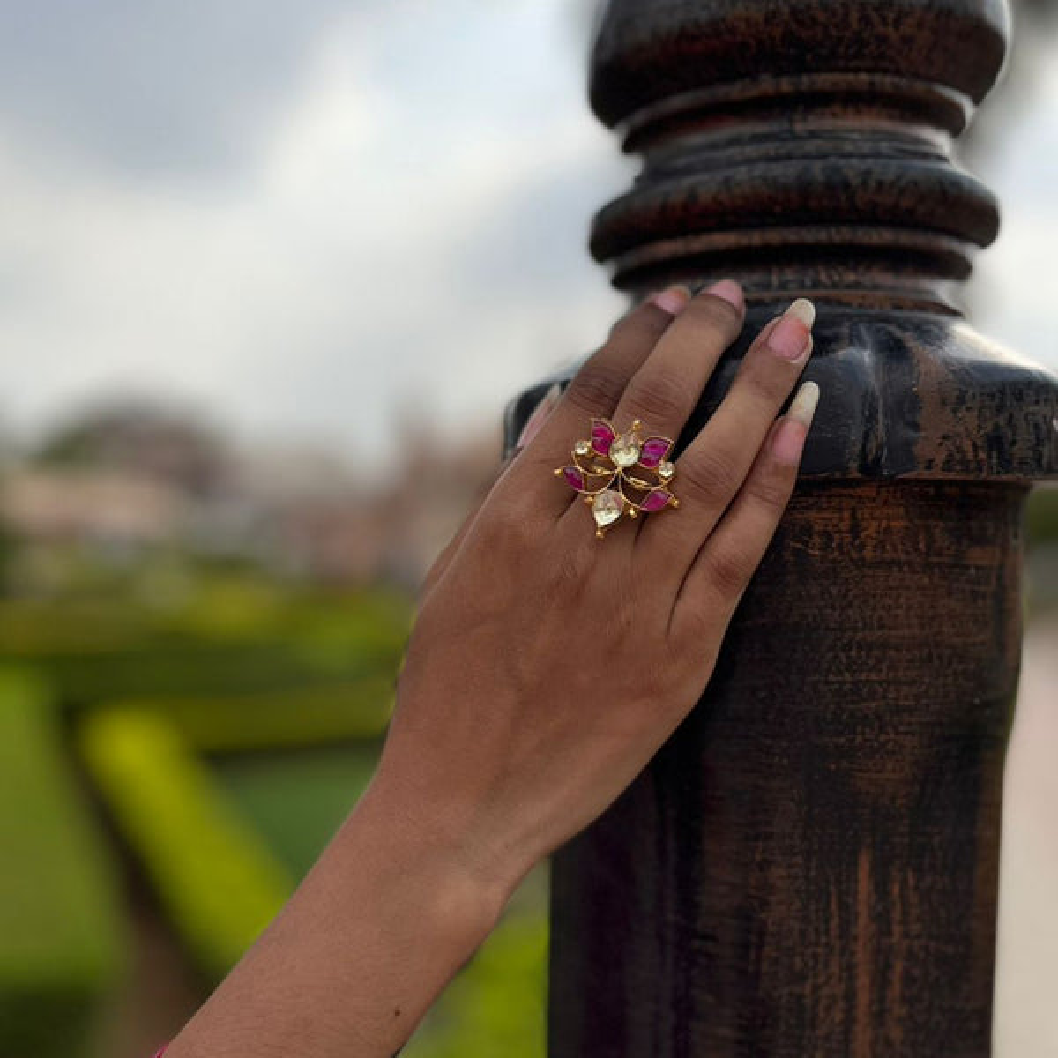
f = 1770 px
Does the gold ring lie beyond 9 inches of the camera? Yes.
Would you say the point at [692, 727] lies more than 9 inches from where the camera is? Yes.
Depth estimate for the point at [706, 66], please. Close to 21.7 inches.
